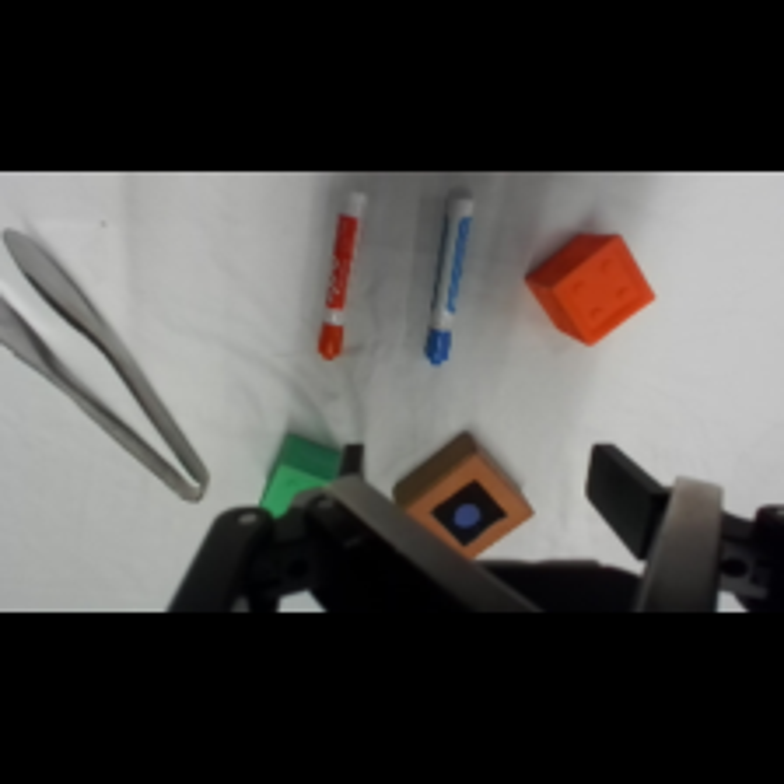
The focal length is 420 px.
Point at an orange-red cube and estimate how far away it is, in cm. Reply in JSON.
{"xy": [593, 285], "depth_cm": 29.6}
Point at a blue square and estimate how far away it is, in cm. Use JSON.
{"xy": [463, 502], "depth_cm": 36.7}
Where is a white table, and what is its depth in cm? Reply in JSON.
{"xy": [211, 246], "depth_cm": 31.1}
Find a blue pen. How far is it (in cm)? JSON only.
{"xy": [449, 278], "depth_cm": 31.9}
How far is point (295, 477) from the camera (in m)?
0.328
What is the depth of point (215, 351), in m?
0.339
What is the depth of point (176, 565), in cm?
40.8
